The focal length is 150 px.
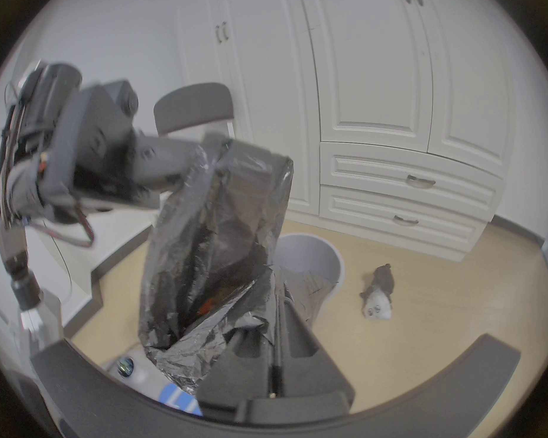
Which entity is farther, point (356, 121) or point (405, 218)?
point (405, 218)

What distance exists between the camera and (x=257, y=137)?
69.2 centimetres

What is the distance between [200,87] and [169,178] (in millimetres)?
801

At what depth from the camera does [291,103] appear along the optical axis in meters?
0.520

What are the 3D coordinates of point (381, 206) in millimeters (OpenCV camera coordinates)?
(453, -52, 568)

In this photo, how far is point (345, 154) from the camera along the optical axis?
1.737 feet

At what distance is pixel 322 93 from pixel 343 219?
21.47 inches

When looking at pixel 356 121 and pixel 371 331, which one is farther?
pixel 356 121

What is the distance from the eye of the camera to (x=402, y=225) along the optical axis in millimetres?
549

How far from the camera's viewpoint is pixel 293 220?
35.40 inches

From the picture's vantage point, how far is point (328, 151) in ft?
1.840

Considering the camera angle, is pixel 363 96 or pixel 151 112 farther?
pixel 151 112

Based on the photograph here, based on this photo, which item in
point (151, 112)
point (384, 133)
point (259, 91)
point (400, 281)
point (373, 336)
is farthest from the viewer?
point (151, 112)

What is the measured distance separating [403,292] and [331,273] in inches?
14.50

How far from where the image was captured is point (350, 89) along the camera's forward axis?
390 millimetres

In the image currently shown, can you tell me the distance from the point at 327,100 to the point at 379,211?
19.17 inches

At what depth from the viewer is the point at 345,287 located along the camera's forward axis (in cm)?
52.1

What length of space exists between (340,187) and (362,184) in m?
0.096

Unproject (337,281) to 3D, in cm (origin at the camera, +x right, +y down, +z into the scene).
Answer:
(14.1, 13.7, 31.2)

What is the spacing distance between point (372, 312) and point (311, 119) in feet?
2.323

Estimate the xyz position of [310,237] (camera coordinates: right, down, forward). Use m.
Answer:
(0.105, 0.053, 0.433)

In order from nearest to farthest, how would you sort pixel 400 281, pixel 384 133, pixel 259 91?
pixel 384 133, pixel 400 281, pixel 259 91

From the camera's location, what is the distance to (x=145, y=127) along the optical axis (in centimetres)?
71.5
